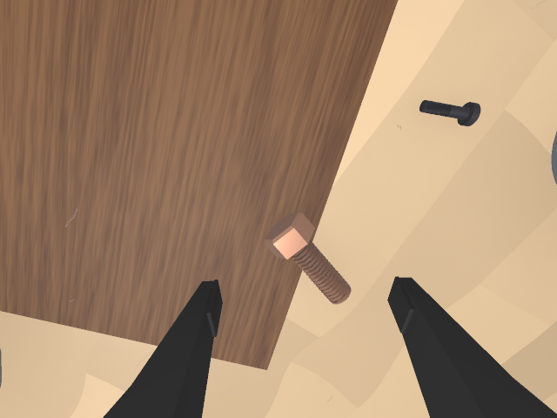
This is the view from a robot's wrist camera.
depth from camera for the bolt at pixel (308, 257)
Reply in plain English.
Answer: Depth: 3.8 inches.
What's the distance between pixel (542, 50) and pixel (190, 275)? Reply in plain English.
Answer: My estimate is 5.9 inches.
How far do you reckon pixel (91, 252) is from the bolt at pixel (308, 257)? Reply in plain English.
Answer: I get 3.4 inches.
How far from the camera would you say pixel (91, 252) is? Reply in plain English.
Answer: Somewhere near 4.3 inches.
